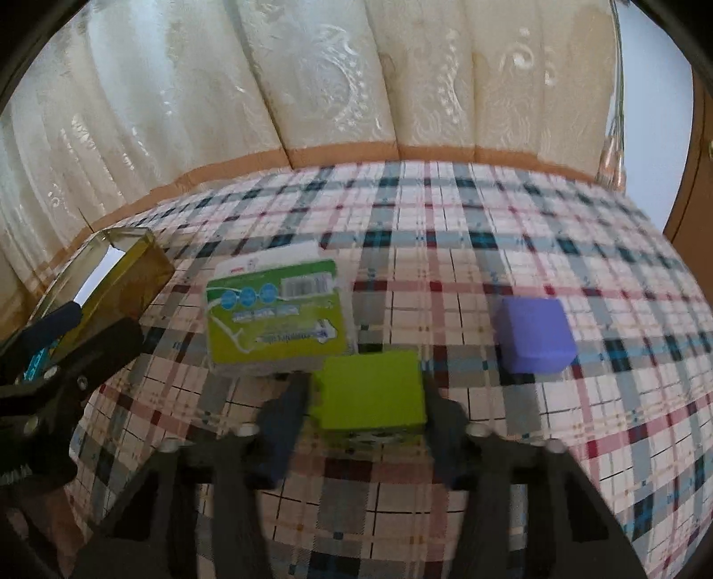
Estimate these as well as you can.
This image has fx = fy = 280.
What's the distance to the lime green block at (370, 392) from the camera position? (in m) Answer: 0.097 metres.
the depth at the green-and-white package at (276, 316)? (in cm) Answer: 12.2 centimetres.
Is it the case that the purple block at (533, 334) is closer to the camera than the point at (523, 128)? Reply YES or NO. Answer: YES.
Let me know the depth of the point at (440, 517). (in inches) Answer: 3.4 inches.
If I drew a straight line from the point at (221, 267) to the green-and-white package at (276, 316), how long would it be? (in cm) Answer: 8.2 centimetres.
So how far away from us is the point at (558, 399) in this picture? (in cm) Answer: 11.0 centimetres.
